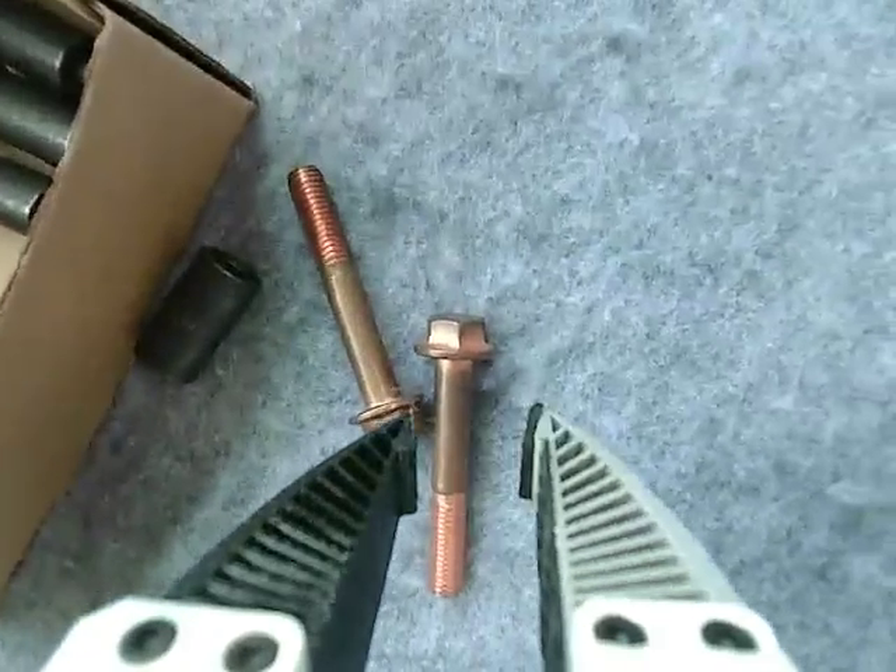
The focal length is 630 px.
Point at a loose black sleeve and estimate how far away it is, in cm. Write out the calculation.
Pixel: (198, 312)
Edges: (155, 371), (238, 258)
Span in the image = √((238 − 155)² + (371 − 258)²) = 140 px
Physical span ≈ 3.6 cm
Depth = focal length × physical span / span in the image = 630 × 3.6 / 140 = 16.2 cm
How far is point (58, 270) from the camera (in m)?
0.127
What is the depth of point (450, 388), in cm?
15.5
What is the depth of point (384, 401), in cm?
15.7
